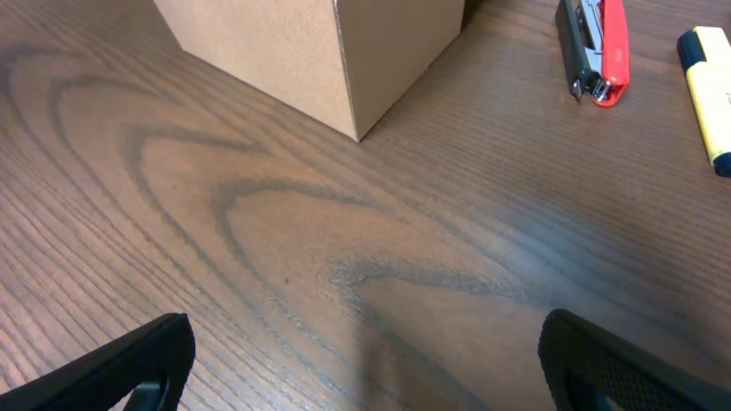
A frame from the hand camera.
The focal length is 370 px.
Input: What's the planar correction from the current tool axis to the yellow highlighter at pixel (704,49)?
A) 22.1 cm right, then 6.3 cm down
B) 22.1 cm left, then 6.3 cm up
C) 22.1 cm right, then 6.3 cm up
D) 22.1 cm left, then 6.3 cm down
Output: C)
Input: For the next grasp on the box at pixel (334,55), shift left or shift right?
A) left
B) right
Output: A)
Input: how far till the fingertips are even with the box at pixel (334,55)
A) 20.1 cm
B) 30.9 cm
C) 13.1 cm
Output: C)
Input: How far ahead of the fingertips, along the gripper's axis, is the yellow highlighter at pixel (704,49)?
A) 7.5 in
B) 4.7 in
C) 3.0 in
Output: A)
